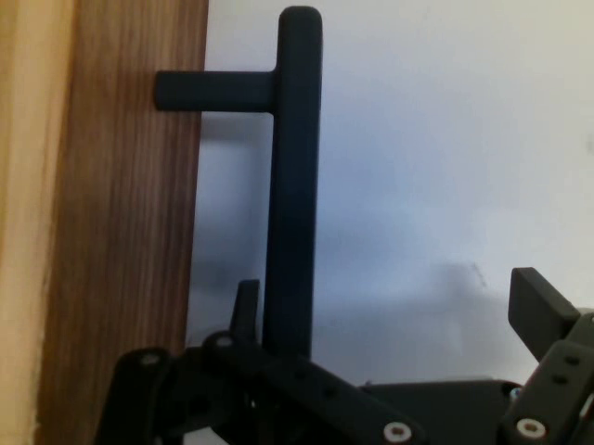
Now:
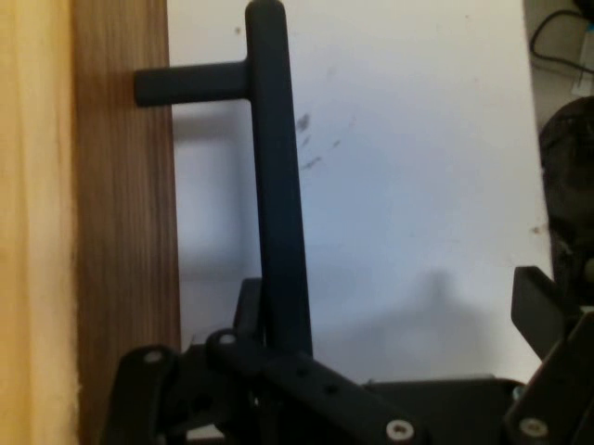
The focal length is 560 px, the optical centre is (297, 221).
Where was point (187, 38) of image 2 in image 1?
out of view
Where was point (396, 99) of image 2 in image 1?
out of view
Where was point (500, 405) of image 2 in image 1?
on the gripper
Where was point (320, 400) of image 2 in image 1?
on the gripper
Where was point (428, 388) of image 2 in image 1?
on the gripper
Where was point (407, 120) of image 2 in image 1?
out of view
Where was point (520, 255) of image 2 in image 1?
out of view
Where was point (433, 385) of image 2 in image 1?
on the gripper
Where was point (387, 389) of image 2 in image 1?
on the gripper
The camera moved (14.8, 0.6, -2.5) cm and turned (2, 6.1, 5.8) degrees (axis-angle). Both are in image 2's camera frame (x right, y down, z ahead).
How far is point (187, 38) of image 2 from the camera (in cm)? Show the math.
Match in image 1: out of view, so can't triangulate
Estimated depth ~ 27.2 cm
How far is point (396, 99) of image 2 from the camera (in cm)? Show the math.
Match in image 1: out of view, so can't triangulate
Estimated depth ~ 26.4 cm
